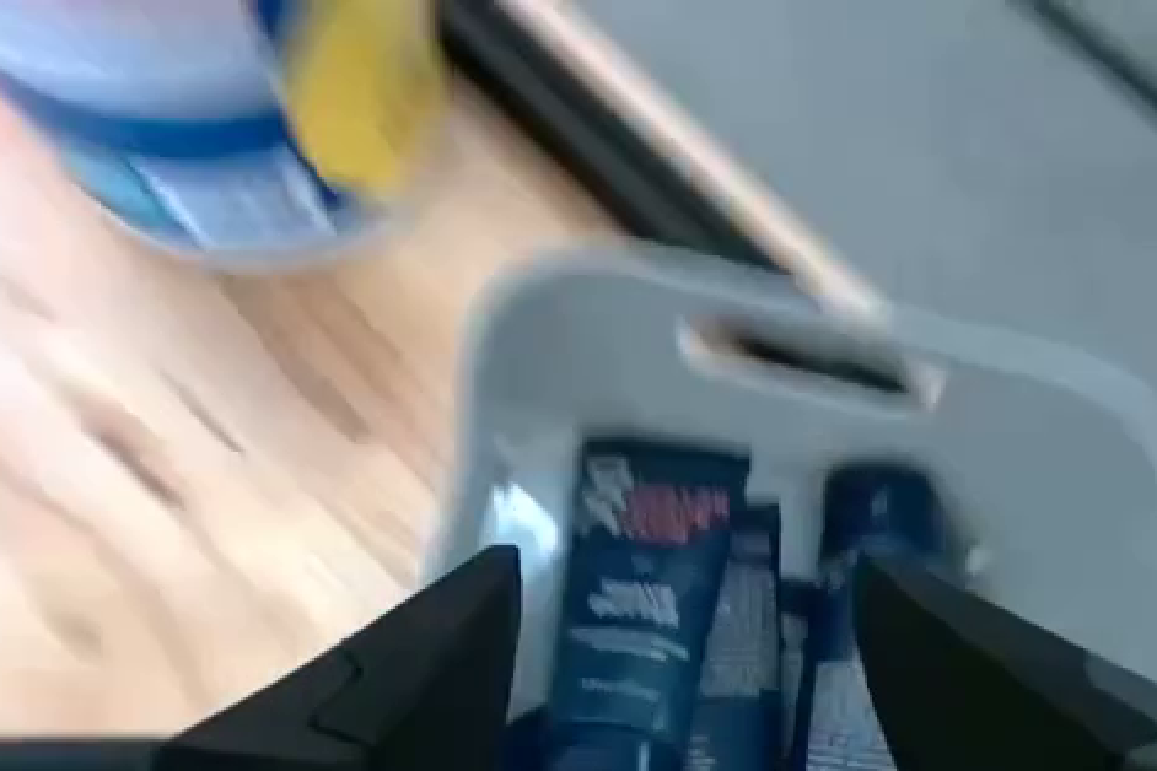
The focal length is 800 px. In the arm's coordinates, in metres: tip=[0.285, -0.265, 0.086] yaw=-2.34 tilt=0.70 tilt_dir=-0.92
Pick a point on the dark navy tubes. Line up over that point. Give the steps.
Dark navy tubes: at (649, 624)
Where the gripper would land: (630, 626)
Error right in the picture ≈ 0.004 m
Error up in the picture ≈ 0.000 m
Picture right, in the arm's axes = (cos(yaw), sin(yaw)) = (cos(-2.34), sin(-2.34)) = (-0.696, -0.718)
Picture up, in the arm's axes = (-sin(yaw), cos(yaw)) = (0.718, -0.696)
Move = error right · picture right + error up · picture up = 0.004 · (-0.696, -0.718) + 0.000 · (0.718, -0.696) = (-0.003, -0.003) m
Target = tip + move = (0.285, -0.265) + (-0.003, -0.003) = (0.282, -0.268) m
Distance to move = √((-0.003)² + (-0.003)²) = 0.004 m
Lined up before the move (within 0.02 m)? 0.004 < 0.02, so yes
